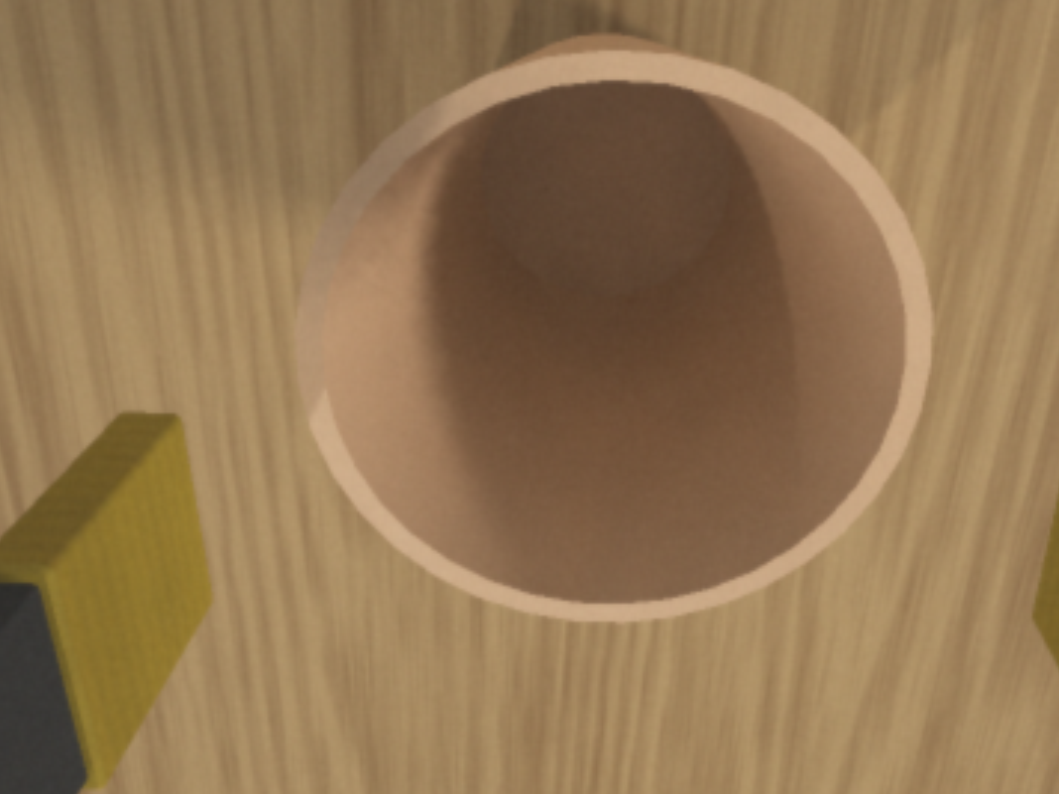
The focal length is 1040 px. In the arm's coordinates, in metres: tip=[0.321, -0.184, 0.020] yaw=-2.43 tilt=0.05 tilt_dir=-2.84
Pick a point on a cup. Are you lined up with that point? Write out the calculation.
Cup: pixel (614, 334)
Going straight down, the gripper lands at: (608, 231)
Gap right in the picture ≈ 0.001 m
Gap up in the picture ≈ -0.016 m
Picture right, in the arm's axes = (cos(yaw), sin(yaw)) = (cos(-2.43), sin(-2.43)) = (-0.757, -0.653)
Picture up, in the arm's axes = (-sin(yaw), cos(yaw)) = (0.653, -0.757)
Move = gap right × picture right + gap up × picture up = 0.001 × (-0.757, -0.653) + (-0.016) × (0.653, -0.757) = (-0.011, 0.011) m
New position = tip + move = (0.321, -0.184) + (-0.011, 0.011) = (0.310, -0.173) m
Length of the move = √((-0.011)² + 0.011²) = 0.016 m
Lined up (within 0.02 m)? 0.016 < 0.02, so yes
